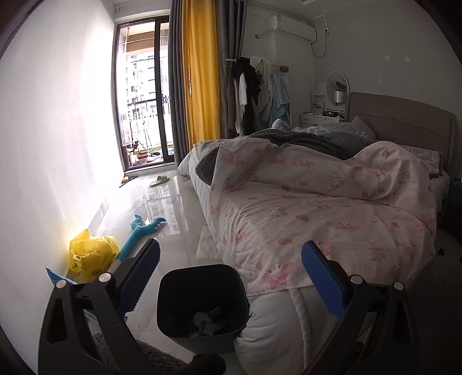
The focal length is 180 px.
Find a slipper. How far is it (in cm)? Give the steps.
Position in the image: (158, 181)
Edges: (149, 184), (168, 176)
Apparent size = sqrt((168 - 149)^2 + (184 - 176)^2) = 21 px
True size: about 22.6 cm
Distance = focal length * true size / apparent size = 180 * 22.6 / 21 = 193.7 cm
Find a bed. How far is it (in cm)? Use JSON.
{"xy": [317, 202], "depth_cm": 45.5}
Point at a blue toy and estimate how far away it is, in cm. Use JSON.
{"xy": [141, 230], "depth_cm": 102.3}
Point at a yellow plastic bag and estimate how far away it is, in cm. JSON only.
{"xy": [91, 256], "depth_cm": 64.6}
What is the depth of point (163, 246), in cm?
95.1
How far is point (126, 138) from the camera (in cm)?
213.1
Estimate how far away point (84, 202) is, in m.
0.95
